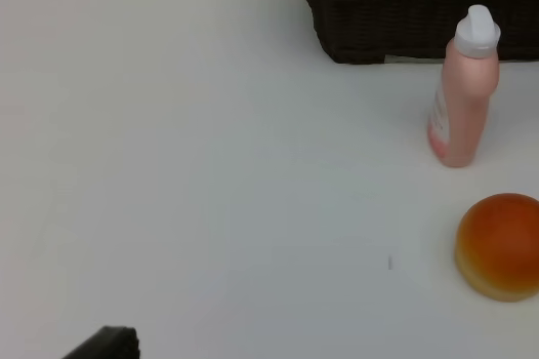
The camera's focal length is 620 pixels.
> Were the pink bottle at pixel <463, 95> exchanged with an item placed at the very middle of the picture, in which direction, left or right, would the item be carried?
Right
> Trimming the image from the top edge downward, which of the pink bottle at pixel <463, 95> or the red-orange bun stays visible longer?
The red-orange bun
